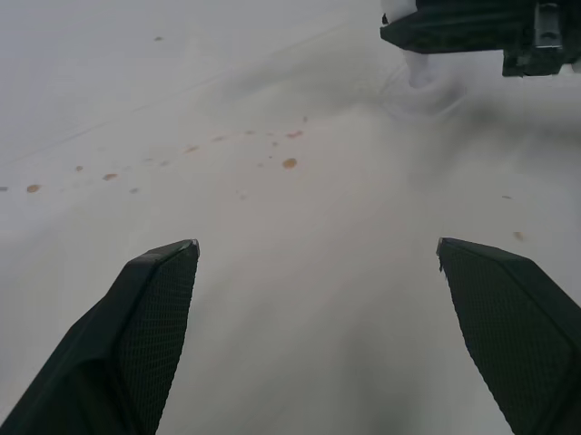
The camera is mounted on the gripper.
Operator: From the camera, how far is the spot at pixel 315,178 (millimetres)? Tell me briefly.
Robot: The distance between the lens and the spot at pixel 315,178 is 223 millimetres.
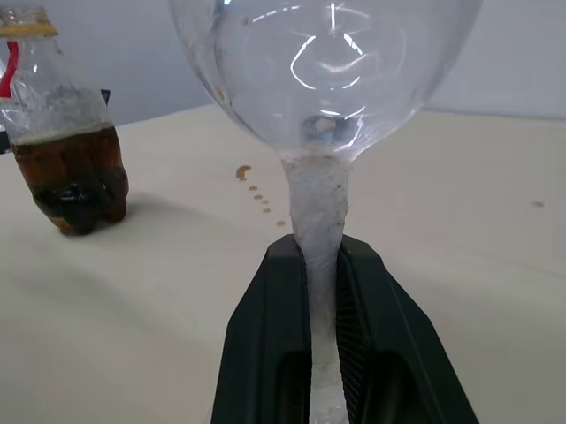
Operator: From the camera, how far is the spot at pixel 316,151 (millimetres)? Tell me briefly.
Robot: The distance between the lens and the spot at pixel 316,151 is 86 millimetres.
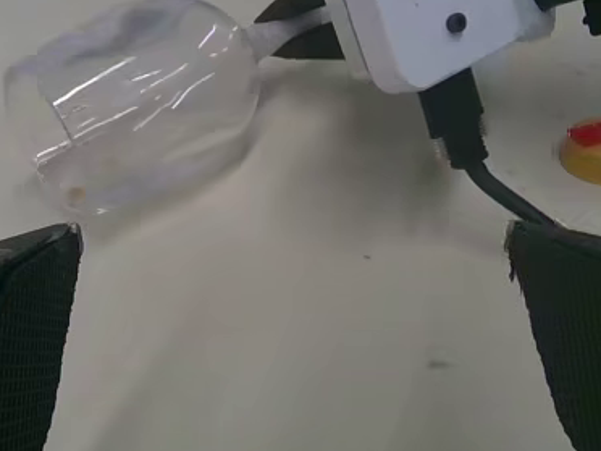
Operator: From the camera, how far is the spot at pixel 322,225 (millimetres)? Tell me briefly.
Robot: The distance between the lens and the spot at pixel 322,225 is 235 millimetres.
